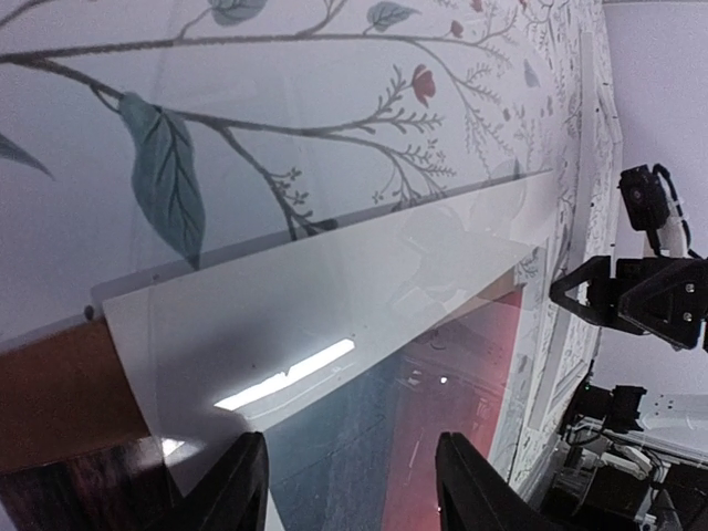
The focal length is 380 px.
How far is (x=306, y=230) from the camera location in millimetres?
101

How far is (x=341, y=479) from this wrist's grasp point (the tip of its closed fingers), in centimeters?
4.9

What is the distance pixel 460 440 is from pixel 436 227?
0.275ft

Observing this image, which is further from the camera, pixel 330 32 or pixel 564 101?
pixel 564 101

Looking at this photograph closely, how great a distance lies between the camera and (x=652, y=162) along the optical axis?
0.550 m

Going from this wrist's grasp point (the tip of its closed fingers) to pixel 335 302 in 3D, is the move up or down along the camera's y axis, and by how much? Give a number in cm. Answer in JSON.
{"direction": "up", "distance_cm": 3.9}

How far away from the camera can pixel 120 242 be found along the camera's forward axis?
6.6 centimetres

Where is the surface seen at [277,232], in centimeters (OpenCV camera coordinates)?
(-1.9, -0.7, 9.4)

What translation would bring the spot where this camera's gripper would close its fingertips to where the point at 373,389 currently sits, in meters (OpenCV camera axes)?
(0.008, -0.004, 0.039)

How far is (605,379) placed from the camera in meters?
0.773

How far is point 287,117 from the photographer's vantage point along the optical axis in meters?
0.090

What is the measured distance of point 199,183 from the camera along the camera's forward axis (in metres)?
0.077

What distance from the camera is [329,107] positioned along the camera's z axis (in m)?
0.099

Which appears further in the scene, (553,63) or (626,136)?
(626,136)

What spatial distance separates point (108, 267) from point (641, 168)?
1.126ft

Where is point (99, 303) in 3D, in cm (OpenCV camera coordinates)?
(-5.1, 0.9, 6.4)

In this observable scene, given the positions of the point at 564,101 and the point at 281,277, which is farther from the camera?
the point at 564,101

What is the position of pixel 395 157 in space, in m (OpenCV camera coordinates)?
(0.015, -0.034, 0.122)

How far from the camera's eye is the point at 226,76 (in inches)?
3.02

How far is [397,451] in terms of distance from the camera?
154 mm

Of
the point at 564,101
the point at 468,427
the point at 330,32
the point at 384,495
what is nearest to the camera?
the point at 330,32

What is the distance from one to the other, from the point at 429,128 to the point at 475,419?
177 mm

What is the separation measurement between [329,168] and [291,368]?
2.26 inches

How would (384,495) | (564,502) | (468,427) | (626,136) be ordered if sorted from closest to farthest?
(384,495) → (468,427) → (626,136) → (564,502)

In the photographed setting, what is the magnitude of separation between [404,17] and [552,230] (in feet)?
0.728

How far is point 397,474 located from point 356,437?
1.90 inches

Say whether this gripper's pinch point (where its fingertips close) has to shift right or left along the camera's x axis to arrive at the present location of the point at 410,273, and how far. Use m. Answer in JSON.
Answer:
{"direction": "right", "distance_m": 0.022}
